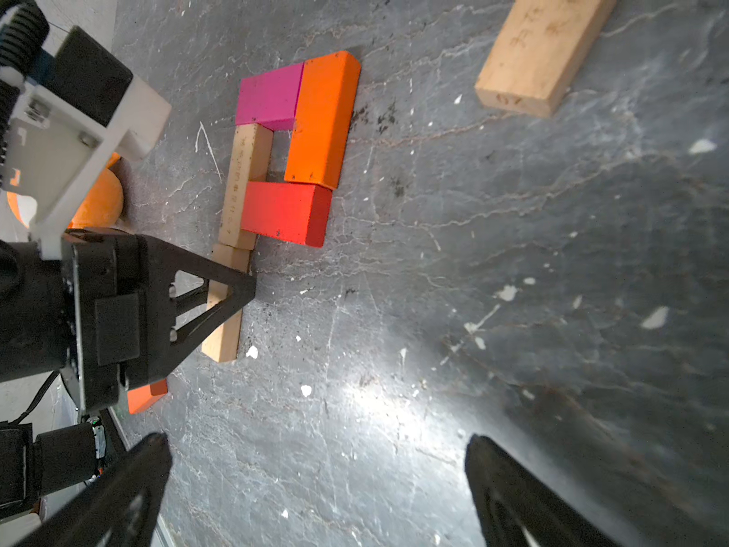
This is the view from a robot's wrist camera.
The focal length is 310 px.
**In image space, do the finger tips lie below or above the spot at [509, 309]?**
In the picture, the finger tips are below the spot at [509, 309].

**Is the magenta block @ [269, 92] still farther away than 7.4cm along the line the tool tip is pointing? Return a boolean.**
true

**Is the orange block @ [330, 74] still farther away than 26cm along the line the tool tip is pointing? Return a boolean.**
false

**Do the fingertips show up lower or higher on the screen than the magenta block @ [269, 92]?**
The fingertips are lower in the photo.

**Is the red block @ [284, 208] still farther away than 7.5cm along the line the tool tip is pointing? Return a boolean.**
true

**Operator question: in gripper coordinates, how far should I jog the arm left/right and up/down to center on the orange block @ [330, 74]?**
Go 0.3cm right and 10.3cm up.

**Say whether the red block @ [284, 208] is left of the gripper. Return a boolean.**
true

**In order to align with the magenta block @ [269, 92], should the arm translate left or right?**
Easy: left.

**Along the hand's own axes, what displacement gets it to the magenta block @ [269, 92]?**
You'd move 3.4cm left, 9.7cm up and 15.2cm forward.

